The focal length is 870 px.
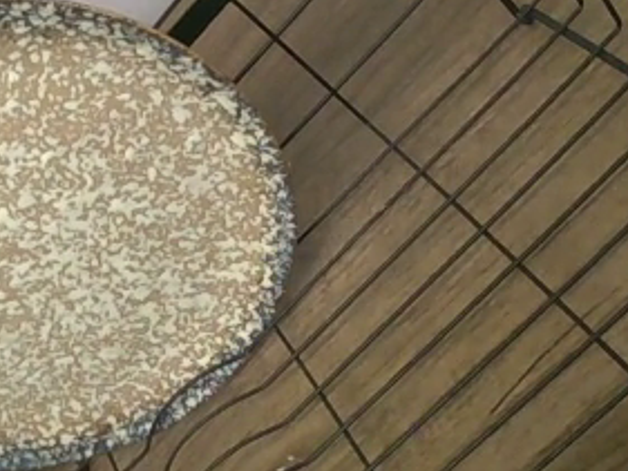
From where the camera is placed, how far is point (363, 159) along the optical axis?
52.6 centimetres

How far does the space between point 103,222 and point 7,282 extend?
0.193ft

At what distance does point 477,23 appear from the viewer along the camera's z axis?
51.8 centimetres

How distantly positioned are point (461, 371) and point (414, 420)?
3.3 cm

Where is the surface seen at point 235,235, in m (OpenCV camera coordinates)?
(-0.042, 0.000, 0.465)

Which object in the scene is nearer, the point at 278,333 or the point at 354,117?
the point at 278,333

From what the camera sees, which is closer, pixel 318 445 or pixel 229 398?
pixel 318 445

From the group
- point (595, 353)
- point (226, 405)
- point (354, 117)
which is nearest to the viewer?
point (595, 353)

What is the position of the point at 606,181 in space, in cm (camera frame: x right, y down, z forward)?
(13.6, -2.5, 42.8)

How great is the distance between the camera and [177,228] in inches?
17.79

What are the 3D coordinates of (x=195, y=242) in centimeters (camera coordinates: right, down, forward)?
(-6.3, 0.4, 46.0)

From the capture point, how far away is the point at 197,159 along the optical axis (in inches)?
17.12

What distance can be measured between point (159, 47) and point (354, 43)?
21.1 cm

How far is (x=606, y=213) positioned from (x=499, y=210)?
0.161 ft

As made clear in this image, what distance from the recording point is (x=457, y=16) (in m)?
0.53

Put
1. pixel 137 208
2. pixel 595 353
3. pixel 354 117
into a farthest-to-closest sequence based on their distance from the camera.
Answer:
1. pixel 354 117
2. pixel 137 208
3. pixel 595 353

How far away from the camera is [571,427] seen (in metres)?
0.39

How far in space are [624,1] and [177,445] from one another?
34.2 centimetres

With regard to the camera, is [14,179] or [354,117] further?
[354,117]

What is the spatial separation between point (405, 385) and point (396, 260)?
70mm

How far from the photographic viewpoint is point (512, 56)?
0.49 metres

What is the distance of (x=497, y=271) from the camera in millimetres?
444

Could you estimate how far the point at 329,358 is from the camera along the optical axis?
0.48 meters
